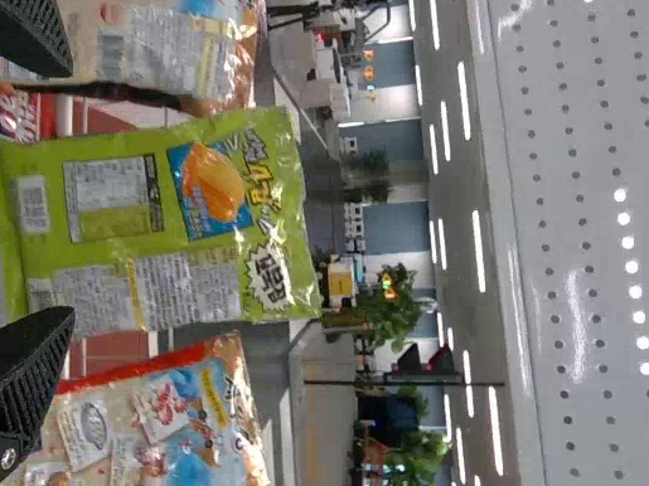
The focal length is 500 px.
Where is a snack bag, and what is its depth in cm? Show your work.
Location: (144, 229)
Endpoints: (1, 250), (301, 210)
Span in pixels = √((301 − 1)² + (250 − 210)²) = 303 px
Real span ≈ 22.2 cm
Distance from the camera = focal length × real span / span in pixels = 500 × 22.2 / 303 = 36.6 cm
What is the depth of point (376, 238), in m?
7.708
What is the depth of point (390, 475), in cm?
753.2
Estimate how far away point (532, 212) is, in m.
0.341
